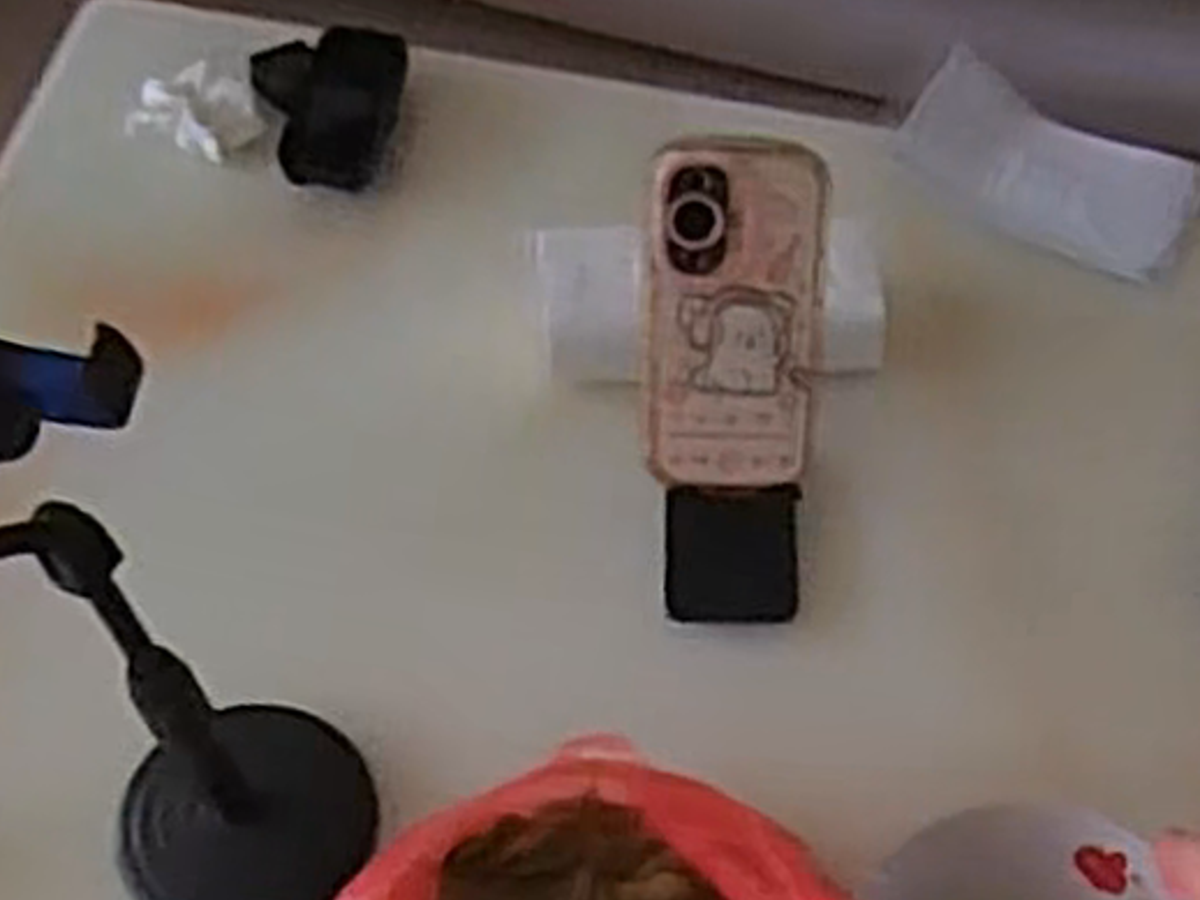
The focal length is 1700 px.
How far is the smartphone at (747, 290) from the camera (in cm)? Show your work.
Edges: (741, 137), (723, 489)
True size across the line of sight ≈ 15.9 cm
Size in the image = √((741 − 723)² + (489 − 137)²) = 352 px
Distance = focal length × true size ÷ size in the image = 1700 × 15.9 ÷ 352 = 76.8 cm
